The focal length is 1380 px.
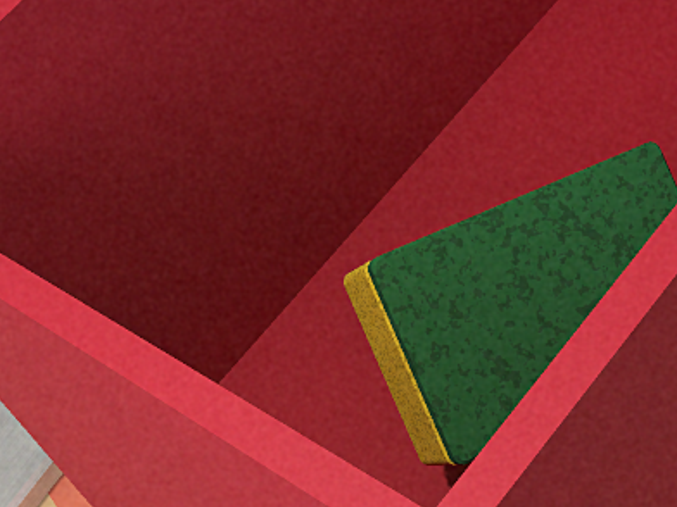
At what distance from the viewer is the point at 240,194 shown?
1.473 ft

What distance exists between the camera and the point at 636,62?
516mm

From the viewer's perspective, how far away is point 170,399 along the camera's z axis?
261 mm

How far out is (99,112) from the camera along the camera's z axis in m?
0.39

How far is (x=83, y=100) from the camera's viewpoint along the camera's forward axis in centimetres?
38.4

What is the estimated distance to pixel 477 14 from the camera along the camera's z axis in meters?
0.51

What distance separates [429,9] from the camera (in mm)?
489

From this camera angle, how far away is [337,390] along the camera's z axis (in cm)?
46.0

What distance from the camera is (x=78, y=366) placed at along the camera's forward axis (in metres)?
0.29
